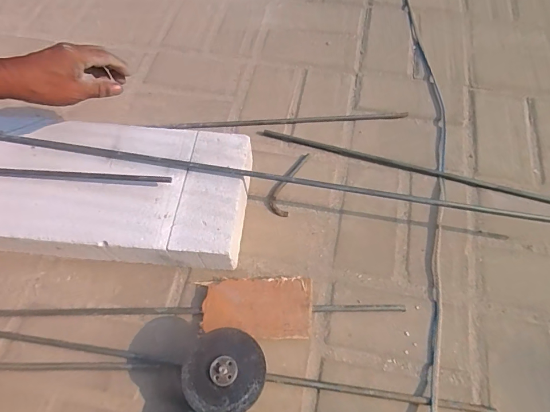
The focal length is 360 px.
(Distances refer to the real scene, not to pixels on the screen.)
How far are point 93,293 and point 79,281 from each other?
0.100ft

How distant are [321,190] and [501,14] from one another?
57.2cm

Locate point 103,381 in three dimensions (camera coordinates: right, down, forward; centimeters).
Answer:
(-22.6, 23.3, 48.0)

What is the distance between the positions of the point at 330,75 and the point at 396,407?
574mm

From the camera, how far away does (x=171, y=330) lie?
1.676 ft

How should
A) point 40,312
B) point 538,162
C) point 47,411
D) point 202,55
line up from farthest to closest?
point 202,55 > point 538,162 > point 40,312 > point 47,411

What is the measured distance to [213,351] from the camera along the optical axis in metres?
0.42

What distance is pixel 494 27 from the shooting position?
74.5cm

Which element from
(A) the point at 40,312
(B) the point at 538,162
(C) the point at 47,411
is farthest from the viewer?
(B) the point at 538,162

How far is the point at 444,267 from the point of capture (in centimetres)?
53.7

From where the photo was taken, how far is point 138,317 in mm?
521

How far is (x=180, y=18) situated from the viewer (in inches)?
31.61

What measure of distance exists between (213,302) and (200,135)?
253mm

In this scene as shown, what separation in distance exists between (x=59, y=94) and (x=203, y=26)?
439 millimetres

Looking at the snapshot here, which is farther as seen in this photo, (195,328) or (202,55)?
(202,55)

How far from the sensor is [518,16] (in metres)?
0.75

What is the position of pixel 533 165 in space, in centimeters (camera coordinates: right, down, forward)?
(42.9, -6.8, 60.2)

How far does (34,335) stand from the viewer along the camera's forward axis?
50.3 cm

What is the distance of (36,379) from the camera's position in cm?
47.9

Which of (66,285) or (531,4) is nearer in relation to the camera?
(66,285)

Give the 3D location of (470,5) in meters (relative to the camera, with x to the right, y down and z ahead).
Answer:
(0.419, -0.432, 0.780)

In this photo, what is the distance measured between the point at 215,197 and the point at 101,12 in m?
0.62

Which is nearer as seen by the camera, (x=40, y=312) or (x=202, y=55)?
(x=40, y=312)
